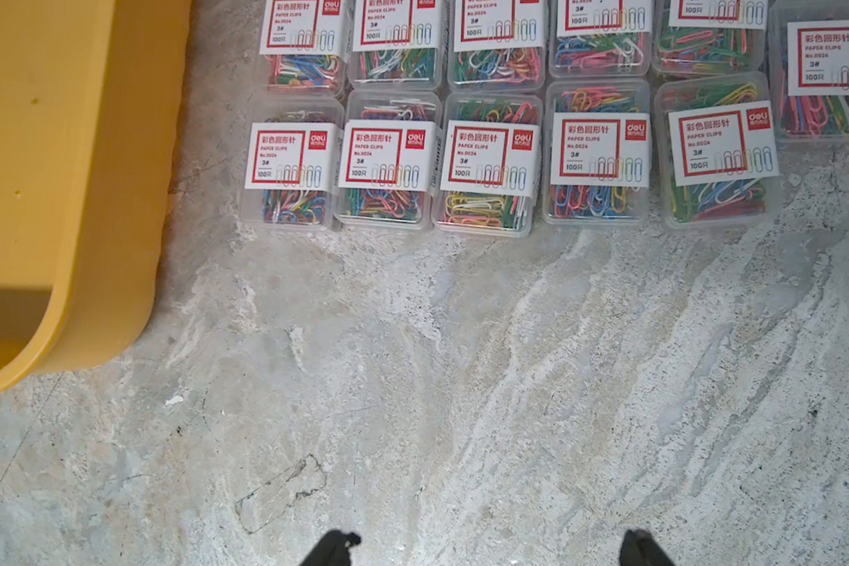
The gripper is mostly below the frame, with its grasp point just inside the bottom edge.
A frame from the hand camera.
the paper clip boxes @ 491,157 offset left or right of the gripper (centimetres; positive means right) ... 0.6
